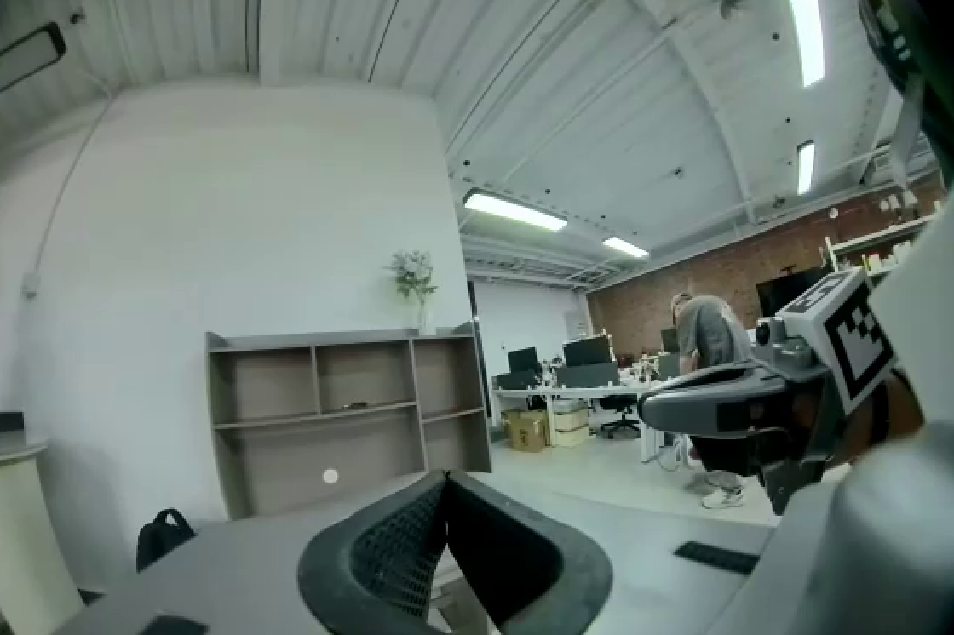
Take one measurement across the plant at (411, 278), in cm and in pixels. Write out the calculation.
Actual size ≈ 16.7 cm
Endpoints: (406, 252), (416, 297)
Size in pixels = √((416 - 406)² + (297 - 252)²) = 46 px
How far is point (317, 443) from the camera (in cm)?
80.3
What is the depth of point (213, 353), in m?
0.615
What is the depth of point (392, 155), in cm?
111.8
